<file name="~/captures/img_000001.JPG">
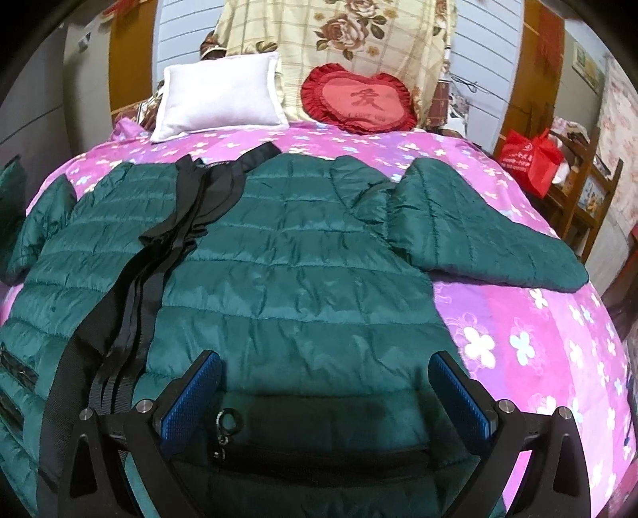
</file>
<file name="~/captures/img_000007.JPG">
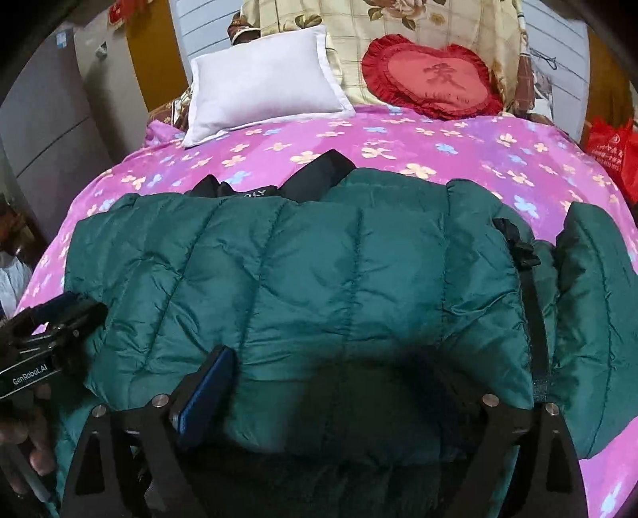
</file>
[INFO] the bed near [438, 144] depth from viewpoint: 31.4 centimeters
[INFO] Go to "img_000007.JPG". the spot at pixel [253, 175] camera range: 29.1 centimeters
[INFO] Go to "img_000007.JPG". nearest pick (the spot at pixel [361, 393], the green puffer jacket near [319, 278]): the spot at pixel [361, 393]
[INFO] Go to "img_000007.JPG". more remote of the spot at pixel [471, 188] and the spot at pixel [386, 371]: the spot at pixel [471, 188]
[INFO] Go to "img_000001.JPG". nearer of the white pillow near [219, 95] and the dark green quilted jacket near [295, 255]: the dark green quilted jacket
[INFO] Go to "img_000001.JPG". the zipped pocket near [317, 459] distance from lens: 9.2 centimeters
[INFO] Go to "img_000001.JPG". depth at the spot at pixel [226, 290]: 15.4 centimeters
